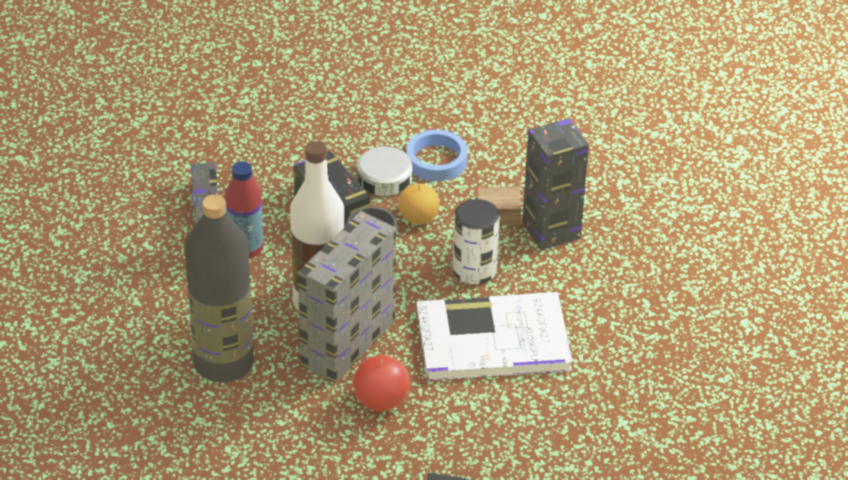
**Question:** Need depth of the book at column 493, row 336 from the camera. Use m.
**Answer:** about 3.38 m

**Question:** Please tell me the depth of pixel column 230, row 48 as seen from the camera. Use m.
**Answer:** about 3.88 m

**Question:** distance from camera to the box at column 347, row 296? Use m.
**Answer:** about 3.25 m

**Question:** Work out how far the can at column 475, row 241 is from the camera's viewpoint. Use m.
**Answer:** about 3.42 m

**Question:** Can you tell if pixel column 427, row 132 is more than 5.2 m away from the camera?
**Answer:** nope

